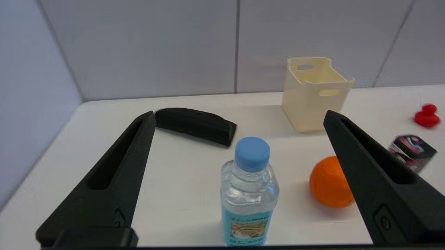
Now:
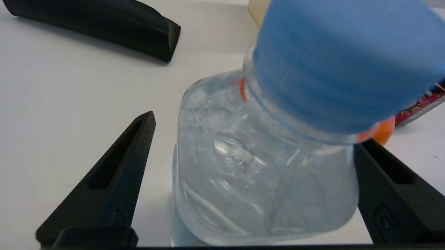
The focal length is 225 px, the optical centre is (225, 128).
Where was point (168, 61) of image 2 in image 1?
[229, 146]
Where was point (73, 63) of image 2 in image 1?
[181, 149]
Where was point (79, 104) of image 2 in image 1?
[184, 170]
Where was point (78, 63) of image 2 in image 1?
[183, 149]
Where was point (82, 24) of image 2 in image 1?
[186, 129]
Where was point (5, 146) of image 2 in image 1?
[155, 190]
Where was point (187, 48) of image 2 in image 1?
[240, 136]
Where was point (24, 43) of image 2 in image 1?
[160, 141]
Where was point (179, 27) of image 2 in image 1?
[236, 125]
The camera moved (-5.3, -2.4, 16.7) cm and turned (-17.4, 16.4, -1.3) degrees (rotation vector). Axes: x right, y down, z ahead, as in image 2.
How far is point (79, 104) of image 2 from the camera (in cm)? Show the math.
Same point in image 1: (184, 170)
Lens distortion: small
Without the rotation = (184, 170) rotated by (17.4, -16.4, 1.3) degrees = (112, 100)
Shift in x = 112 - 79 = 33 px
Pixels from centre = 112 - 225 = -113 px
Depth = (focal length * move right - pixels from centre * move ahead) / shift = (225 * (-5.3) - (-113) * 16.7) / 33 = (-1192.5 - (-1887.1)) / 33 = 694.6 / 33 = 21.0 cm
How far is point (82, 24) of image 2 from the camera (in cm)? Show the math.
Same point in image 1: (186, 129)
Lens distortion: small
Without the rotation = (186, 129) rotated by (17.4, -16.4, 1.3) degrees = (110, 53)
Shift in y = 53 - 24 = 29 px
Pixels from centre = 53 - 128 = -75 px
Depth = (focal length * move down - pixels from centre * move ahead) / shift = (225 * (-2.4) - (-75) * 16.7) / 29 = (-540 - (-1252.5)) / 29 = 712.5 / 29 = 24.6 cm
